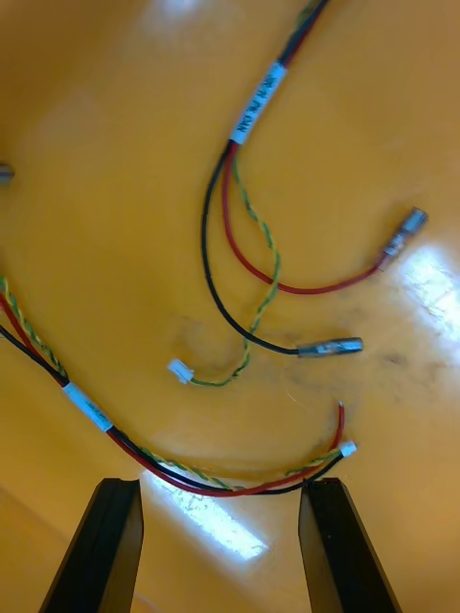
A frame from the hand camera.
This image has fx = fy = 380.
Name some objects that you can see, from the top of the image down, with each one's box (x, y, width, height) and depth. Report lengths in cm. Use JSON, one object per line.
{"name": "red black wire harness", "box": [201, 0, 226, 356], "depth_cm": 11.6}
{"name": "red black wire harness", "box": [0, 295, 345, 203], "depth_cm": 15.0}

